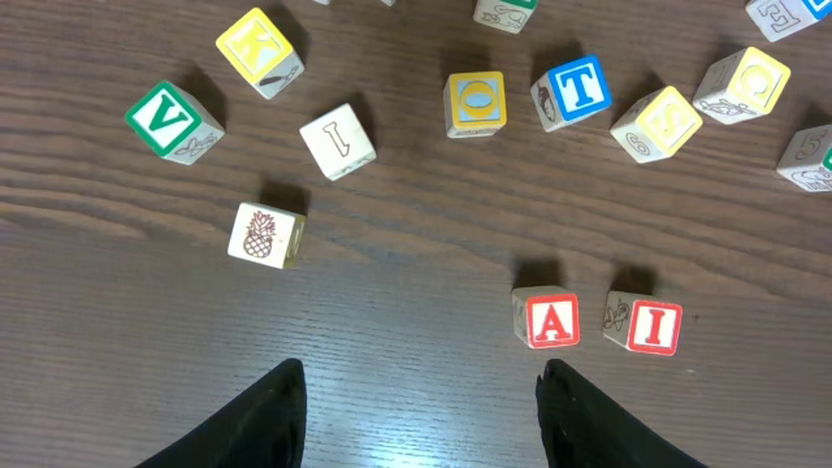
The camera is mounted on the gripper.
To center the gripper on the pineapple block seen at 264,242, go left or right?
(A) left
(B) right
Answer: A
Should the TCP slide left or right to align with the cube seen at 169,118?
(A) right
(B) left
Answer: B
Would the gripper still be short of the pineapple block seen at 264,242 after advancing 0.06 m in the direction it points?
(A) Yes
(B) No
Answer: A
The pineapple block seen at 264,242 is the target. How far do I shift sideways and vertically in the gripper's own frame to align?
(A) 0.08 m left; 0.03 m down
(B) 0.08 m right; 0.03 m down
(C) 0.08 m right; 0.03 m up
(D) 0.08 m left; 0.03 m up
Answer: A
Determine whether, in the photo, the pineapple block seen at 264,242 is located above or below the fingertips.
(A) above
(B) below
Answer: A
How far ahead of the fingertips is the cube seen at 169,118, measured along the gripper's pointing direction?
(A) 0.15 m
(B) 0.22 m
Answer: A
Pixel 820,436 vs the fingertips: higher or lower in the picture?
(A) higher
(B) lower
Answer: B
